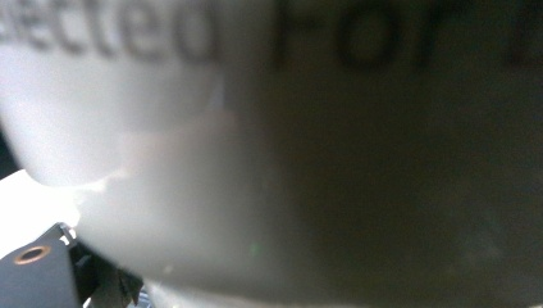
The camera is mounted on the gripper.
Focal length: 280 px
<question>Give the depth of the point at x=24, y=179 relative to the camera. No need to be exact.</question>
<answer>~0.37 meters.</answer>
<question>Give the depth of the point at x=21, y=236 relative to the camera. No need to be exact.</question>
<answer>~0.28 meters.</answer>
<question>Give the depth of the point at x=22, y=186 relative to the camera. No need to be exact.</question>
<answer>~0.35 meters.</answer>
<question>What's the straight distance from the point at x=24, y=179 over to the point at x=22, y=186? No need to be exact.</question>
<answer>~0.02 meters.</answer>
